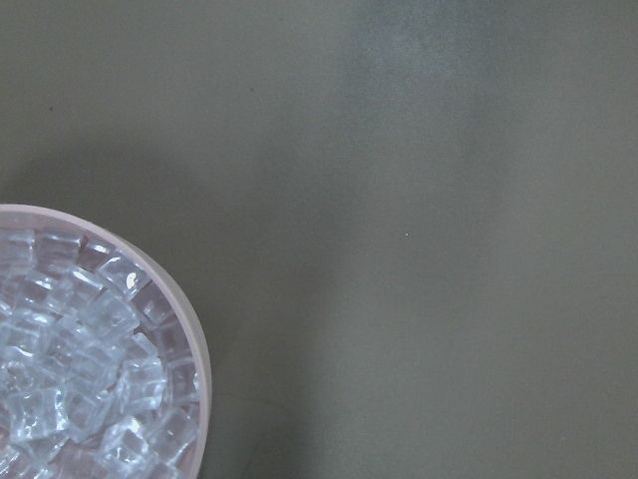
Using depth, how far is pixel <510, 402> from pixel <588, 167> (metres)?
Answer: 0.169 meters.
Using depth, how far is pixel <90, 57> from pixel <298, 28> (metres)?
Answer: 0.149 meters.
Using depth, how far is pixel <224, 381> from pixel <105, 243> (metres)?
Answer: 0.124 meters.
